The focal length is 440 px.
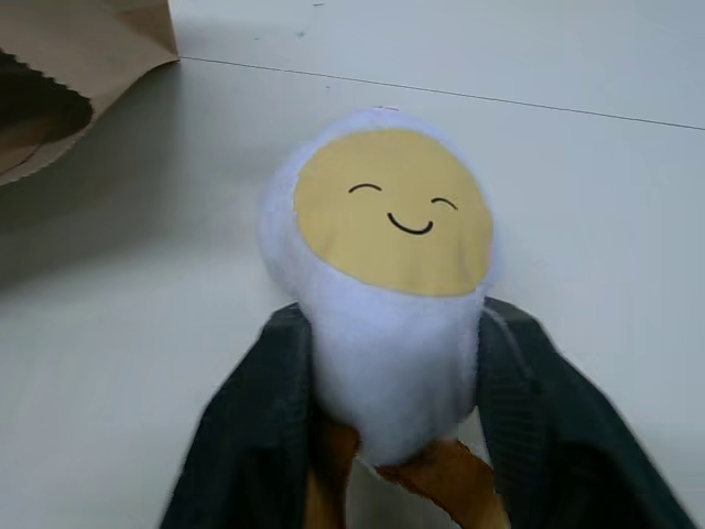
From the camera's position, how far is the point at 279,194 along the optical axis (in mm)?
110

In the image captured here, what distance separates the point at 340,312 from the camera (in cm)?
7.7

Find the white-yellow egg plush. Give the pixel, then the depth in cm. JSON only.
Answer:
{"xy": [380, 274], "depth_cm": 7.9}

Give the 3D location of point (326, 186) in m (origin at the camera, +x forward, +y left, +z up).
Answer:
(0.093, 0.004, 0.017)

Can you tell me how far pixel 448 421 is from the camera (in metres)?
0.082

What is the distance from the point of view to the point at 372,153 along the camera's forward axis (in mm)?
97

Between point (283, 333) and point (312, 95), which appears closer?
point (283, 333)

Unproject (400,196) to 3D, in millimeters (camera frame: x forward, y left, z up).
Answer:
(89, -11, 14)

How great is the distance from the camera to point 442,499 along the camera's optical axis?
7.8 cm

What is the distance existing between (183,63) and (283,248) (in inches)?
5.85

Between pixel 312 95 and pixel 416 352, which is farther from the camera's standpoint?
pixel 312 95

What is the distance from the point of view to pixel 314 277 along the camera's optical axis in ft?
0.272

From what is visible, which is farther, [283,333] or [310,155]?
[310,155]

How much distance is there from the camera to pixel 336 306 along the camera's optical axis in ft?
0.255

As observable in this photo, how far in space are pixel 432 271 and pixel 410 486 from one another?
4.1 cm

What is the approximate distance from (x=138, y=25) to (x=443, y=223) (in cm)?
15.4

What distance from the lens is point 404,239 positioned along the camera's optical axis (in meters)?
0.083

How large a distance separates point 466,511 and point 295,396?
0.039 meters
